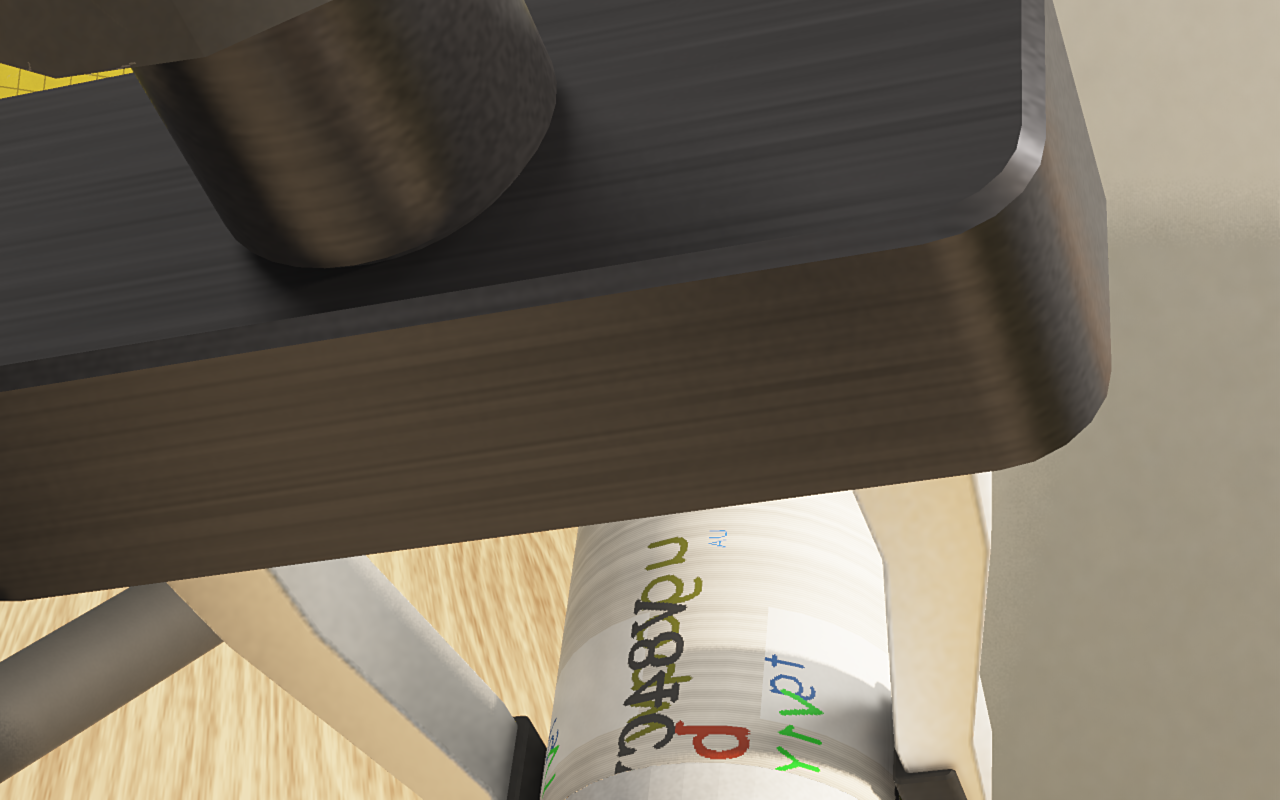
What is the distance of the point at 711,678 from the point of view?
1.298 ft

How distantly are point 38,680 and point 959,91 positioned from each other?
32.5cm

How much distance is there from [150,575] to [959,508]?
10.4cm

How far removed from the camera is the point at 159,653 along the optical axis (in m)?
0.590

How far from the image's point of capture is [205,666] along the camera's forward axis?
0.894 metres

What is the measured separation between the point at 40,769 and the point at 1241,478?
1895 mm

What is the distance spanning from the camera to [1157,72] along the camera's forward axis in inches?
100.19

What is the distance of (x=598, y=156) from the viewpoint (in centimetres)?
30.6

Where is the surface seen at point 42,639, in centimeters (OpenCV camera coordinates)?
(-12.9, 5.2, 57.7)

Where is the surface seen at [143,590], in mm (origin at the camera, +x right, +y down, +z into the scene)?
(-111, 43, 598)

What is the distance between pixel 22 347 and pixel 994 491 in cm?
241.4

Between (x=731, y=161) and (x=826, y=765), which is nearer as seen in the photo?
(x=731, y=161)

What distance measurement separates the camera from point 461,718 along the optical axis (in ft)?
1.324

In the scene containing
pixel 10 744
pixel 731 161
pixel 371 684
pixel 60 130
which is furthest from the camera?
pixel 10 744

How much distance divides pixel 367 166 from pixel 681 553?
0.447ft

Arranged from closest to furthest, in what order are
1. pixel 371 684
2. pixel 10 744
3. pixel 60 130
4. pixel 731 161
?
pixel 731 161 < pixel 60 130 < pixel 371 684 < pixel 10 744

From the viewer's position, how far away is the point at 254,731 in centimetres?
84.5

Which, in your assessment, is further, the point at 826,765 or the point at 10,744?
the point at 10,744

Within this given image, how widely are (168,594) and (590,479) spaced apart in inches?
11.85

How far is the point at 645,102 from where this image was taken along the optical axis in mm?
310

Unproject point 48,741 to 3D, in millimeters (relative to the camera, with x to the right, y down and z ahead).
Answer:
(-124, 72, 561)

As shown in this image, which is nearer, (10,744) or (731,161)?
(731,161)

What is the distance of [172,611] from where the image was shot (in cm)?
59.6
